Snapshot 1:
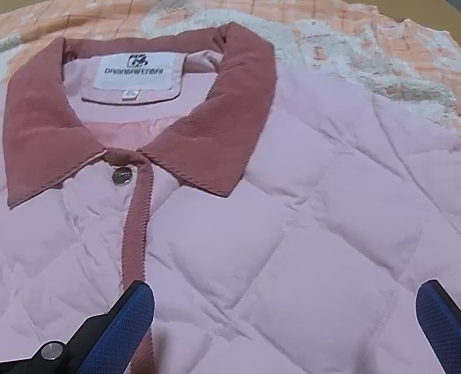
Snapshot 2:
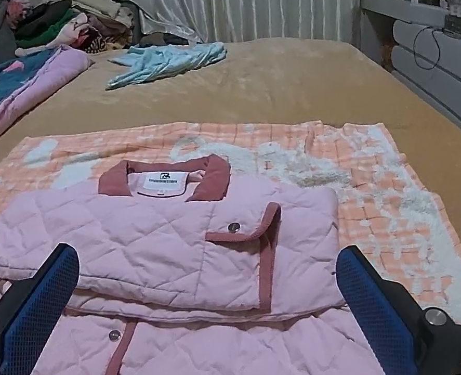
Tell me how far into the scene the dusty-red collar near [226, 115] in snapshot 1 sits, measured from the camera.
0.215 metres
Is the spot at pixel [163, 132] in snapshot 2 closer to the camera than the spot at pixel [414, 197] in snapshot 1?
no
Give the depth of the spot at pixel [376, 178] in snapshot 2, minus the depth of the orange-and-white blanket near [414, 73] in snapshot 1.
0.225 metres
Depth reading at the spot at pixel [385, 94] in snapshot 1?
0.292 metres
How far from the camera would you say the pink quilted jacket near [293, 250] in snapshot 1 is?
0.169 metres
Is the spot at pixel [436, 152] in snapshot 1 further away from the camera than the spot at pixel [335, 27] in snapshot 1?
no
